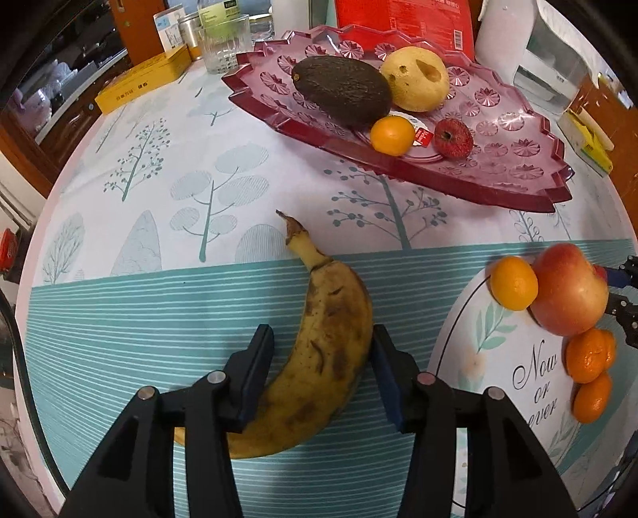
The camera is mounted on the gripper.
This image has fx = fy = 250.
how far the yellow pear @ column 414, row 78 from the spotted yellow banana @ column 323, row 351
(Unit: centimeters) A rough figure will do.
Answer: 22 cm
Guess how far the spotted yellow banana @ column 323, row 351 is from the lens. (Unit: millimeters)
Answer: 91 mm
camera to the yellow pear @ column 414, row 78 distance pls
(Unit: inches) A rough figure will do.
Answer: 6 in
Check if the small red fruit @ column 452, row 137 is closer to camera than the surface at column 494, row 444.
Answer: nope
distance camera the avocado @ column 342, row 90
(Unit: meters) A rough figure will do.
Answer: 0.14 m
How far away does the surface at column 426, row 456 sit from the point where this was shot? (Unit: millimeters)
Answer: 43 mm
